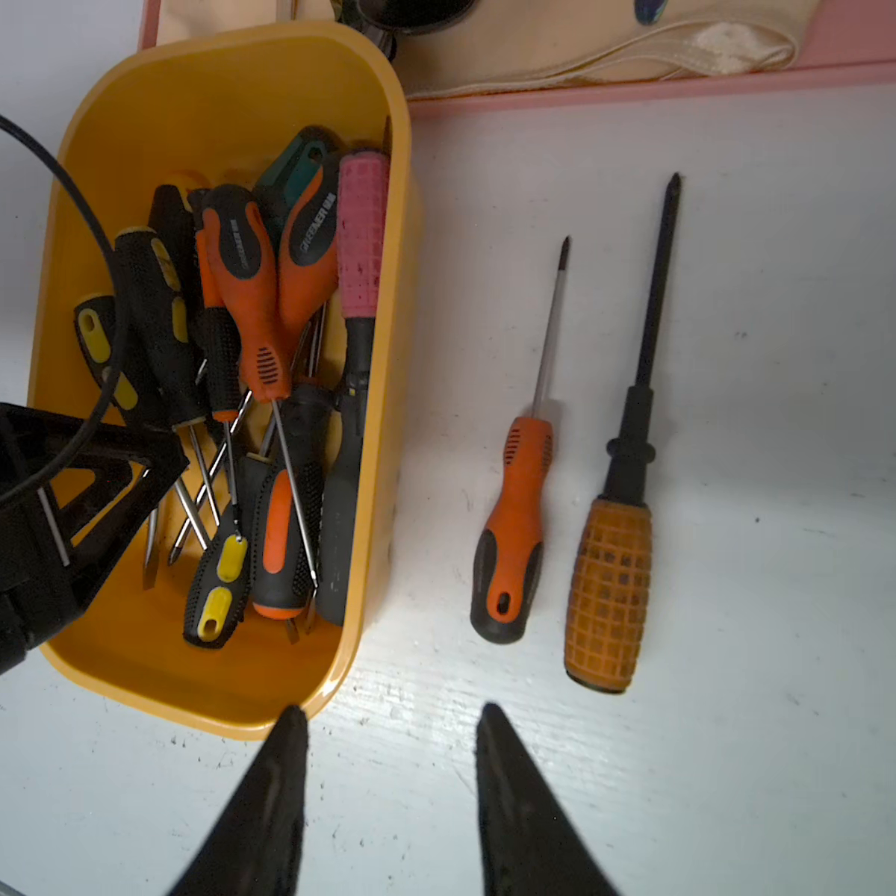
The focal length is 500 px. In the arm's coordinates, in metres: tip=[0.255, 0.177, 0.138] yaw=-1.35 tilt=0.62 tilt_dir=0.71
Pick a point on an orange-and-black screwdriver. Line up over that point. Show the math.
Orange-and-black screwdriver: at (608, 576)
Going straight down, the gripper lands at: (473, 606)
Offset right in the picture ≈ 0.048 m
Offset up in the picture ≈ 0.014 m
Picture right, in the arm's axes = (cos(yaw), sin(yaw)) = (cos(-1.35), sin(-1.35)) = (0.219, -0.976)
Picture up, in the arm's axes = (-sin(yaw), cos(yaw)) = (0.976, 0.219)
Move = offset right × picture right + offset up × picture up = 0.048 × (0.219, -0.976) + 0.014 × (0.976, 0.219) = (0.024, -0.044) m
Goal = tip + move = (0.255, 0.177) + (0.024, -0.044) = (0.279, 0.133) m
Length of the move = √(0.024² + (-0.044)²) = 0.050 m
Lined up before moving (within 0.02 m)? 0.050 ≥ 0.02, so no
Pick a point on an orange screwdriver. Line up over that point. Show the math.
Orange screwdriver: at (509, 546)
Going straight down, the gripper lands at: (473, 606)
Offset right in the picture ≈ 0.014 m
Offset up in the picture ≈ 0.022 m
Picture right, in the arm's axes = (cos(yaw), sin(yaw)) = (cos(-1.35), sin(-1.35)) = (0.219, -0.976)
Picture up, in the arm's axes = (-sin(yaw), cos(yaw)) = (0.976, 0.219)
Move = offset right × picture right + offset up × picture up = 0.014 × (0.219, -0.976) + 0.022 × (0.976, 0.219) = (0.025, -0.009) m
Goal = tip + move = (0.255, 0.177) + (0.025, -0.009) = (0.280, 0.168) m
Length of the move = √(0.025² + (-0.009)²) = 0.027 m
Lined up before moving (within 0.02 m)? 0.027 ≥ 0.02, so no
